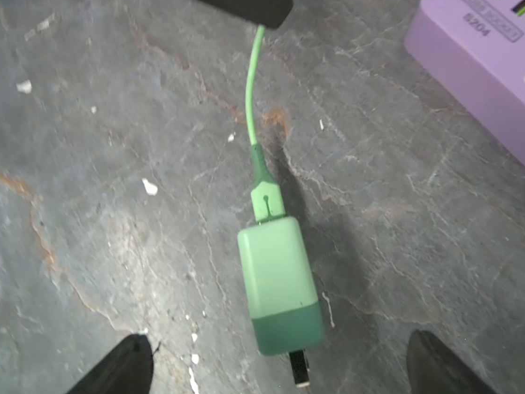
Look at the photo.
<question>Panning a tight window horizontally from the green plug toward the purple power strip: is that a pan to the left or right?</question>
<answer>right</answer>
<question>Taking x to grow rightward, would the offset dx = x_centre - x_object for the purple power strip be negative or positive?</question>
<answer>negative</answer>
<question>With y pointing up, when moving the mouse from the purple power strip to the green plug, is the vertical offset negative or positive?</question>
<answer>negative</answer>
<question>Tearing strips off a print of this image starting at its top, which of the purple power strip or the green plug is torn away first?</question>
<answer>the purple power strip</answer>
